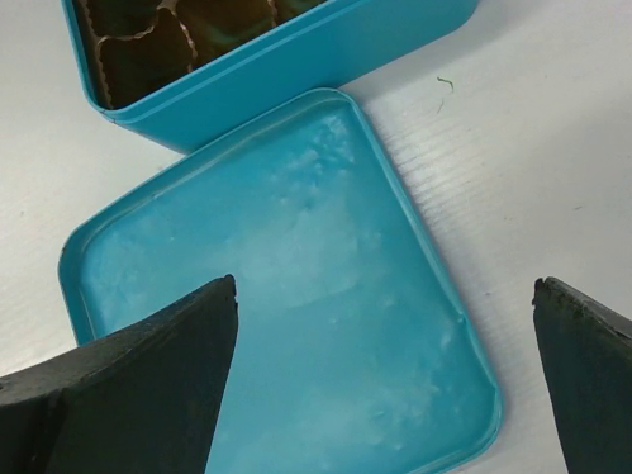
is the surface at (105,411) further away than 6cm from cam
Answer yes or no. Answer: yes
